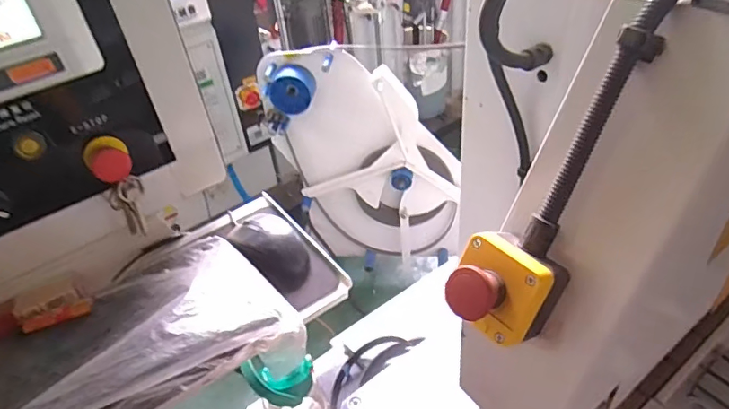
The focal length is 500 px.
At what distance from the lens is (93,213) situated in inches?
22.95

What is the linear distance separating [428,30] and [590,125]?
2.14 meters

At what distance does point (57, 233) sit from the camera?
0.57 m

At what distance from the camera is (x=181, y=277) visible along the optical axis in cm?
52.3

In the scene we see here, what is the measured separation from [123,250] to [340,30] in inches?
64.89

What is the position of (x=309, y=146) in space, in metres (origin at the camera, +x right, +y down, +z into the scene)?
(-0.181, -0.190, 1.654)

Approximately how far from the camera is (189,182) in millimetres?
640

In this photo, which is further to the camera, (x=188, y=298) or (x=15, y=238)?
(x=15, y=238)

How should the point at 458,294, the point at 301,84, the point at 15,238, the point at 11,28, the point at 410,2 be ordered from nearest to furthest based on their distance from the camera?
the point at 458,294 → the point at 11,28 → the point at 15,238 → the point at 301,84 → the point at 410,2

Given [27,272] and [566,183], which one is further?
[27,272]

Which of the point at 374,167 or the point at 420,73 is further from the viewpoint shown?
the point at 420,73

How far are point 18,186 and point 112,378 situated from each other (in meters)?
0.44

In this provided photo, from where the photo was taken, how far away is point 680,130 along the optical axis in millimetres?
344

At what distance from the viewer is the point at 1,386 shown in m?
0.45

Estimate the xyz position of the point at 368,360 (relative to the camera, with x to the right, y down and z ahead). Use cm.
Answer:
(0.8, 31.0, 100.3)

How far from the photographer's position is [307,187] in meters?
1.76

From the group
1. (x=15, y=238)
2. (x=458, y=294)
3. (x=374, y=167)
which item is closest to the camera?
(x=458, y=294)

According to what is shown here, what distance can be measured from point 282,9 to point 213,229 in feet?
5.01

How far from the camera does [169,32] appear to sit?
0.55 m

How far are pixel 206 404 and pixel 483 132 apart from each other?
1.29 meters

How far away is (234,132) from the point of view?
1852mm

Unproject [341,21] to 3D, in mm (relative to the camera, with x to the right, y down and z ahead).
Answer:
(-92, -740, 2029)

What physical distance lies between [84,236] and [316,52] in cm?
103.6
